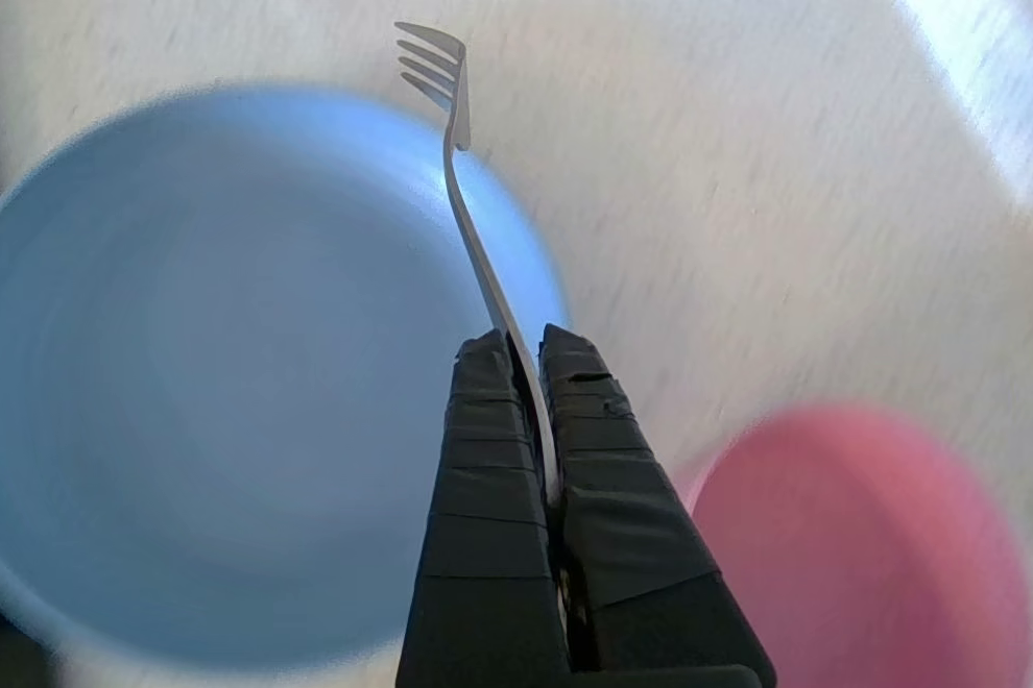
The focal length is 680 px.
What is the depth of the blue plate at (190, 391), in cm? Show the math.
Physical size ≈ 19.3 cm
Opposite edges: (115, 656), (277, 87)
Size in the image = sqrt((277 - 115)^2 + (656 - 87)^2) = 592 px
Distance from the camera = focal length * physical size / size in the image = 680 * 19.3 / 592 = 22.2 cm
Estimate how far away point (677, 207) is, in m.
0.293
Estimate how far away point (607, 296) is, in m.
0.276
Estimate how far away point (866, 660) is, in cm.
21.6
